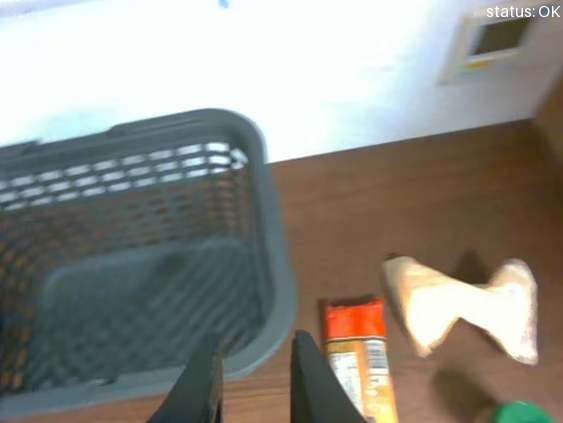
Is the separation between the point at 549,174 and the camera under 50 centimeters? Nope
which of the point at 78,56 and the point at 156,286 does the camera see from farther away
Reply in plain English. That would be the point at 156,286.
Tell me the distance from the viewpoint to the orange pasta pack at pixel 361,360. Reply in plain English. 53.2 centimeters, roughly.
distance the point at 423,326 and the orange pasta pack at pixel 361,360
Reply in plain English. I'd say 10.4 centimeters.
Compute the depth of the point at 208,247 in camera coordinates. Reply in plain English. Somewhere near 64.3 centimeters.
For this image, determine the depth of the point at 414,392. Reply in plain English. Somewhere near 54.0 centimeters.
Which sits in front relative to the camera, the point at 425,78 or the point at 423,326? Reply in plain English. The point at 423,326, I think.
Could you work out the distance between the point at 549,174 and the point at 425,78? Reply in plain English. Best guess: 30.3 centimeters.
